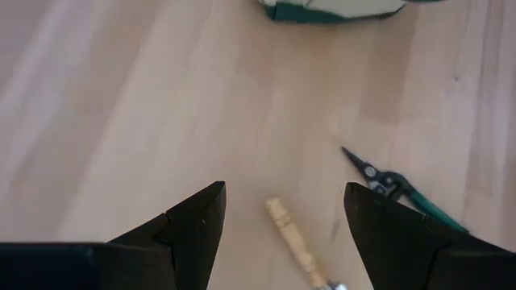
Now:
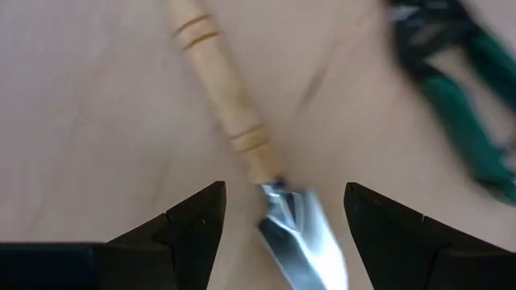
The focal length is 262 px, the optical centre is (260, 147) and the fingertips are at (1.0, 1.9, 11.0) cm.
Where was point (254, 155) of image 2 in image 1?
[316, 274]
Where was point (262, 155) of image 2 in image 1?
[318, 270]
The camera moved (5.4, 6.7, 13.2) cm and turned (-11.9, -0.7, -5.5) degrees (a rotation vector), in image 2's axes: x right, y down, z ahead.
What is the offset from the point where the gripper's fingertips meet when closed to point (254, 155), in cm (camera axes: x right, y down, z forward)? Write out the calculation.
Match in image 1: (316, 274)
Lens distortion: small
With the camera's turn undone = (316, 274) rotated by (11.9, 0.7, 5.5) degrees = (306, 217)
Shift in y = 217 - 155 = 62 px
Pixels from centre = 217 - 147 = 70 px
Depth = (focal length * move down - pixels from centre * move ahead) / shift = (262 * 6.7 - 70 * 13.2) / 62 = (1755.4 - 924) / 62 = 831.4 / 62 = 13.4 cm
Right of the camera = (x - centre x) * depth / focal length = (254 - 260) * 13.4 / 262 = -0.3 cm
Down from the camera = (y - centre y) * depth / focal length = (155 - 147) * 13.4 / 262 = 0.4 cm
From the fingertips = (right, down, depth) - fingertips = (-0.3, 0.4, 13.4) - (1.0, 1.9, 11.0) = (-1.3, -1.5, 2.4) cm
Between the fingers? no
